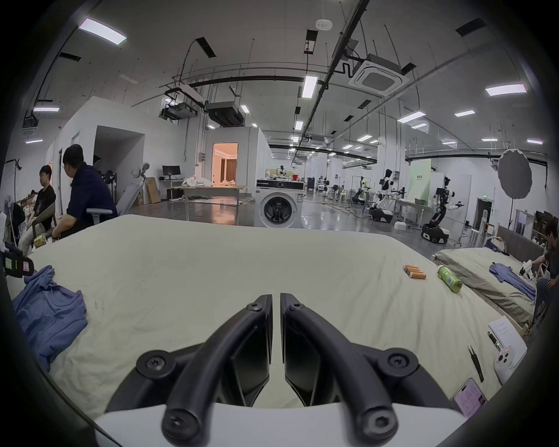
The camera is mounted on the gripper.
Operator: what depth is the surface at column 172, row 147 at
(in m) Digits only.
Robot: 5.1
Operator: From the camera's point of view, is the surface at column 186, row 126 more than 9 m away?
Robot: No
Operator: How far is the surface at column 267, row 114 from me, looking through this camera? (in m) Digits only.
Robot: 7.7
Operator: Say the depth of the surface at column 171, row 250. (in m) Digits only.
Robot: 0.6
